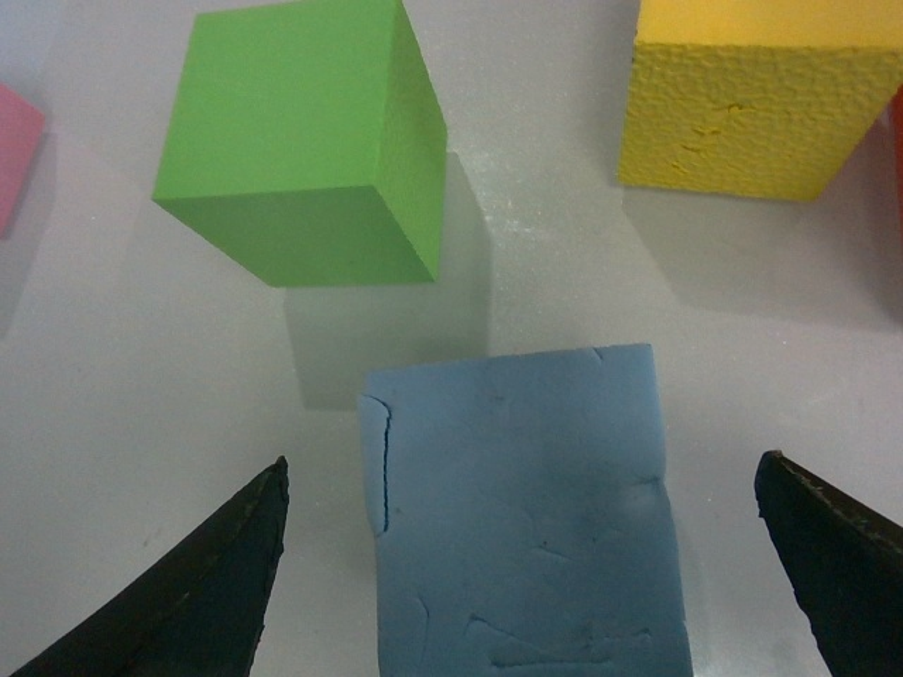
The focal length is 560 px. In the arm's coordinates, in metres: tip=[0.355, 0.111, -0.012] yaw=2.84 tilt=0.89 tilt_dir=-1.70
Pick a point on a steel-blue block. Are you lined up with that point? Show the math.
Steel-blue block: pixel (522, 509)
Where the gripper would land if lowered straight down: (501, 476)
Offset right in the image ~ 0.004 m
Offset up in the image ~ -0.006 m
Image right, in the arm's axes = (cos(yaw), sin(yaw)) = (cos(2.84), sin(2.84)) = (-0.955, 0.297)
Image up, in the arm's axes = (-sin(yaw), cos(yaw)) = (-0.297, -0.955)
Move = offset right * image right + offset up * image up = 0.004 * (-0.955, 0.297) + (-0.006) * (-0.297, -0.955) = (-0.002, 0.007) m
New position = tip + move = (0.355, 0.111) + (-0.002, 0.007) = (0.353, 0.118) m
Distance to move = sqrt((-0.002)**2 + 0.007**2) = 0.007 m
Lined up (within 0.02 m)? 0.007 < 0.02, so yes
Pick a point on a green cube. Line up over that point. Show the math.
Green cube: pixel (304, 141)
Where the gripper would land if lowered straight down: (501, 476)
Offset right in the image ~ -0.047 m
Offset up in the image ~ 0.083 m
Image right, in the arm's axes = (cos(yaw), sin(yaw)) = (cos(2.84), sin(2.84)) = (-0.955, 0.297)
Image up, in the arm's axes = (-sin(yaw), cos(yaw)) = (-0.297, -0.955)
Move = offset right * image right + offset up * image up = -0.047 * (-0.955, 0.297) + 0.083 * (-0.297, -0.955) = (0.020, -0.093) m
New position = tip + move = (0.355, 0.111) + (0.020, -0.093) = (0.375, 0.018) m
Distance to move = sqrt(0.020**2 + (-0.093)**2) = 0.095 m
Lined up before moving (within 0.02 m)? 0.095 >= 0.02, so no
